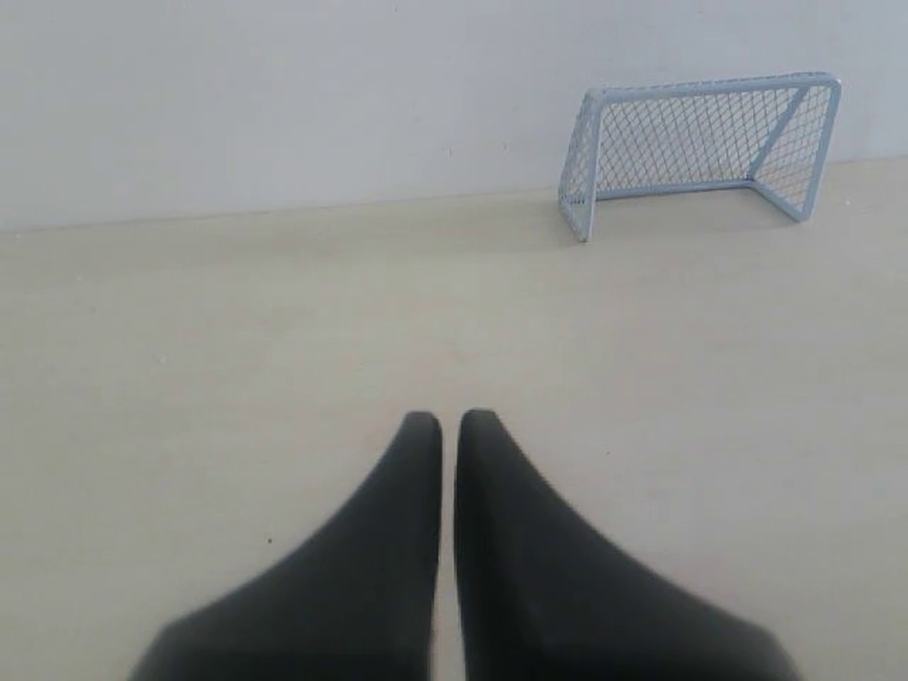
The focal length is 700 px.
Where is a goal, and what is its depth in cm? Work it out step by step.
Location: (755, 134)
Edge pixels: (565, 167), (828, 146)
Apparent span = sqrt((828 - 565)^2 + (167 - 146)^2) = 264 px
Actual span: about 22.7 cm
Depth = focal length * actual span / apparent span = 700 * 22.7 / 264 = 60.2 cm
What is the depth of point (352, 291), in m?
0.56
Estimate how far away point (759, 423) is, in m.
0.40
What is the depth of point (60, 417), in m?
0.45
